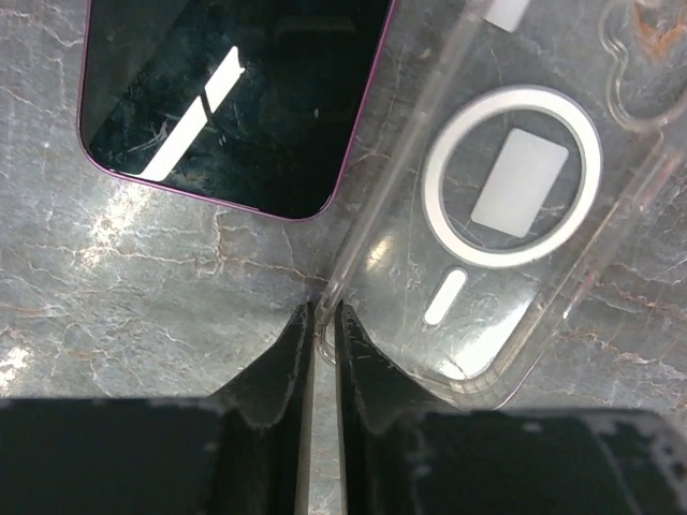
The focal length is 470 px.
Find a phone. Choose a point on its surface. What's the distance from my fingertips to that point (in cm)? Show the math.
Where the fingertips would meet: at (326, 317), depth ≈ 14.9 cm
Phone: at (224, 81), depth ≈ 11.9 cm
Ahead = object depth - fingertip depth = 11.9 - 14.9 = -3.0 cm
Right of the fingertips ≈ -2.6 cm
Down from the fingertips ≈ -6.4 cm
Total distance = √(ahead² + right² + down²) = √((-3.0)² + (-2.6)² + (-6.4)²) = 7.5 cm
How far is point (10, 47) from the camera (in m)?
0.12
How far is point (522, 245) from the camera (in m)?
0.15
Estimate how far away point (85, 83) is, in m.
0.12
